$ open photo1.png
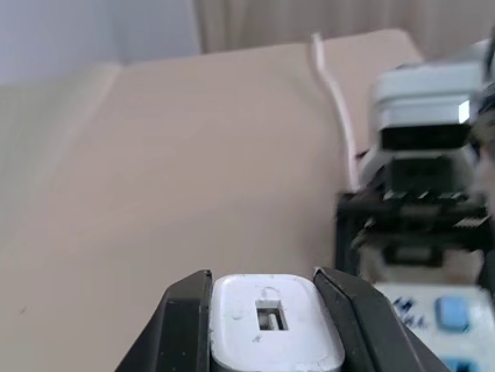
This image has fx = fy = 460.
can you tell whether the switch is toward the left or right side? right
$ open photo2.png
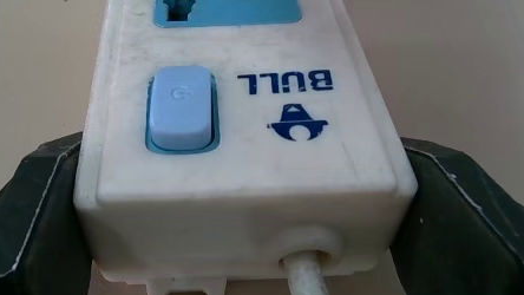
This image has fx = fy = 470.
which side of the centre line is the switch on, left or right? left
